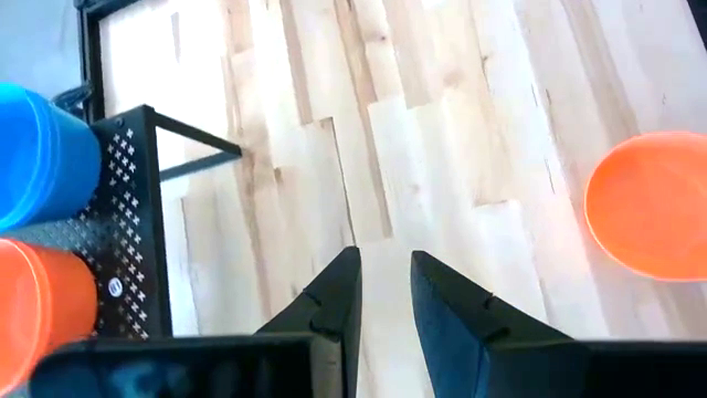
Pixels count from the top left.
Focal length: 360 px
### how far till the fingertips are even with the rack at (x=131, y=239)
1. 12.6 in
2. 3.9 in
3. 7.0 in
3

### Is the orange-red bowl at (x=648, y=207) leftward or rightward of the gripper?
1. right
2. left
1

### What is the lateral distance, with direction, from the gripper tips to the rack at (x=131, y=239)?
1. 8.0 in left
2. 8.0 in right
1

